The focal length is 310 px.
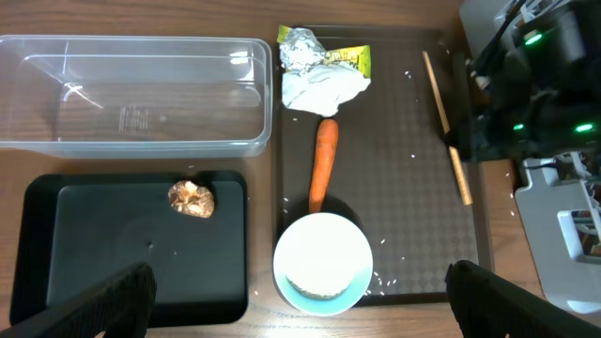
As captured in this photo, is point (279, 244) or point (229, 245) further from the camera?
point (229, 245)

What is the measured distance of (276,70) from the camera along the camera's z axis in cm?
45.1

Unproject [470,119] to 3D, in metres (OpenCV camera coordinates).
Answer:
(0.185, -0.055, 0.333)

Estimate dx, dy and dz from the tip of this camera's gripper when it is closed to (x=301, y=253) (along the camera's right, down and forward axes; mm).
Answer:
(0, 75, 296)

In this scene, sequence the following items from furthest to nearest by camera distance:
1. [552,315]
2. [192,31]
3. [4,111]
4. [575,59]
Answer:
[192,31] > [4,111] > [575,59] > [552,315]

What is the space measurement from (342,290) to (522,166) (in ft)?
1.019

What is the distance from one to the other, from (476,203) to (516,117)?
0.566ft

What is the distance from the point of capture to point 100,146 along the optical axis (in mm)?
334

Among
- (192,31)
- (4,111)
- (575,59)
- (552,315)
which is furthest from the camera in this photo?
(192,31)

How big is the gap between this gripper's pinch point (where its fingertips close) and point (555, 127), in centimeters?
29.1

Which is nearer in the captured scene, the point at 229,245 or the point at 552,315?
the point at 552,315

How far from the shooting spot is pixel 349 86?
1.446 ft

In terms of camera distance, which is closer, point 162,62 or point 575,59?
point 575,59

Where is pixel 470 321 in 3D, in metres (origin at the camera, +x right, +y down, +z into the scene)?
(0.047, 0.043, 0.085)

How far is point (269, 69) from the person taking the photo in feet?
1.169

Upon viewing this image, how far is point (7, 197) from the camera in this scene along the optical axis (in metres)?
0.405

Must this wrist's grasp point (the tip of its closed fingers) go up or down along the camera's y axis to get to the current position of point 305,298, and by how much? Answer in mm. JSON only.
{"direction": "down", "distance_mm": 127}

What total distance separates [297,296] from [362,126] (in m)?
0.251

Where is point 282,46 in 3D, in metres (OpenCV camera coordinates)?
(-0.030, -0.180, 0.446)

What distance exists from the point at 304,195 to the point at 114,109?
0.978 ft

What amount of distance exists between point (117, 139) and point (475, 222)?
52.0 cm

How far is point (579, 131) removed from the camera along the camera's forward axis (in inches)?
9.83

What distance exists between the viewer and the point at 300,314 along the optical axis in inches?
15.60

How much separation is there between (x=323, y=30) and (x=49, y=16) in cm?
41.5

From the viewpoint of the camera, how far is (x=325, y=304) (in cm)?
37.7

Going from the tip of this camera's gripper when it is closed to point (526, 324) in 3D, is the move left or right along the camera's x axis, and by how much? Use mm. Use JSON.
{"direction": "right", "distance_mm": 49}

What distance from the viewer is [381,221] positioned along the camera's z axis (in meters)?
0.426
